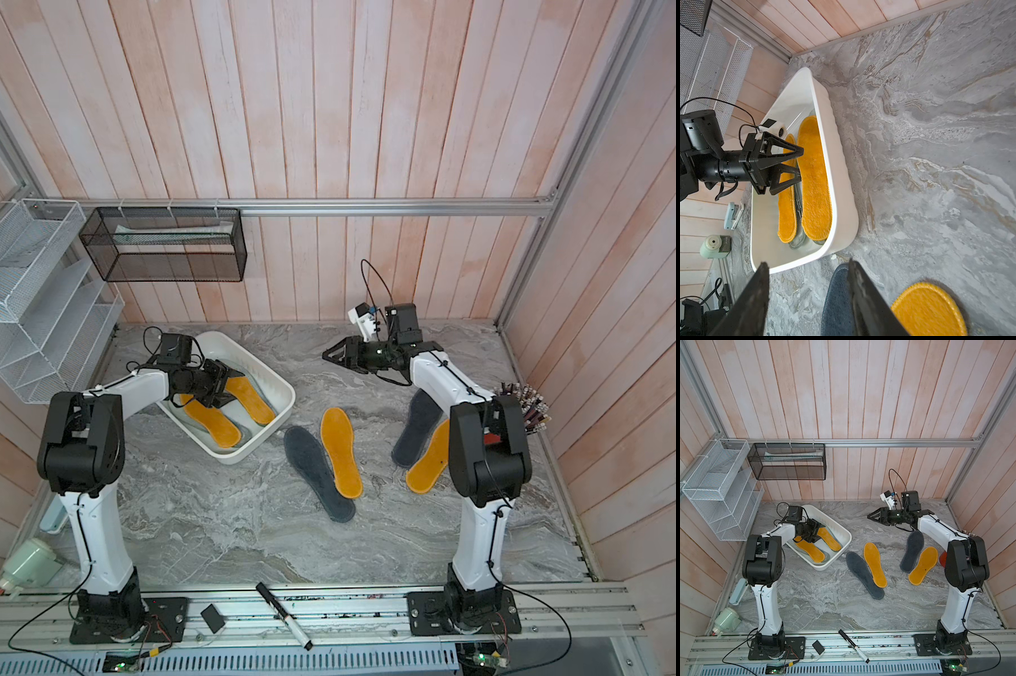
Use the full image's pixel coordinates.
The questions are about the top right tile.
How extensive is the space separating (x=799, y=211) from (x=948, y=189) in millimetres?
252

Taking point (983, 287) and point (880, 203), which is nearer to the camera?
point (983, 287)

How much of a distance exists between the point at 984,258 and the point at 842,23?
467 millimetres

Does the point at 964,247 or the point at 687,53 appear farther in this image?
the point at 687,53

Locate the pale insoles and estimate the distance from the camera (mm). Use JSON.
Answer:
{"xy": [799, 242], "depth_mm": 348}

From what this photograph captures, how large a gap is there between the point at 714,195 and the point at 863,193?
0.617 m

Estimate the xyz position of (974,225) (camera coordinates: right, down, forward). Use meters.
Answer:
(0.119, 0.052, 0.213)

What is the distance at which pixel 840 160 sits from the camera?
304mm

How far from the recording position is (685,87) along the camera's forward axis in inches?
17.88

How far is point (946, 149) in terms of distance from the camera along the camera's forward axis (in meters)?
0.243

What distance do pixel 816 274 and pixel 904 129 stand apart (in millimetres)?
263

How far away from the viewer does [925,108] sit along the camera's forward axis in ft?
0.888

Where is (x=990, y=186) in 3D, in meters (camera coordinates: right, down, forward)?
(0.132, 0.017, 0.213)

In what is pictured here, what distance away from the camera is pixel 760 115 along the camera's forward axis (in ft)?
2.190

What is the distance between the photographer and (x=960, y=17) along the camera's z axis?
0.270m

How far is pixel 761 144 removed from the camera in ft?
0.891

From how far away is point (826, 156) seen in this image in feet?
0.864
